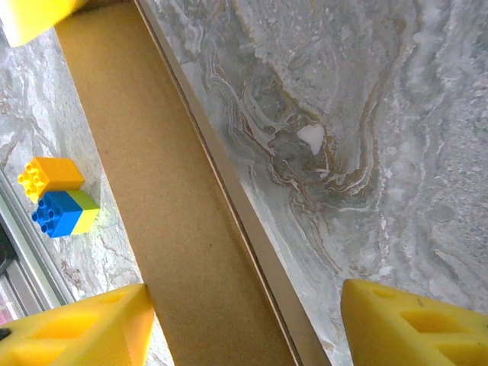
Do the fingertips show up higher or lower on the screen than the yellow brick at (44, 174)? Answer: In the shot, the fingertips appear lower than the yellow brick at (44, 174).
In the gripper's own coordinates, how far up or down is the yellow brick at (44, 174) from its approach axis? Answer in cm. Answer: Shift 4 centimetres down.
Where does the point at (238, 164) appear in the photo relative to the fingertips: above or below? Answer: The point at (238, 164) appears above the fingertips in the photo.
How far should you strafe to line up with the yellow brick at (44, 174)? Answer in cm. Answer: 19 centimetres left.
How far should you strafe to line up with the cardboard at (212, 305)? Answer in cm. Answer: 1 centimetre left.
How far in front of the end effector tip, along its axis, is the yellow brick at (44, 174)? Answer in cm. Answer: 18 centimetres.
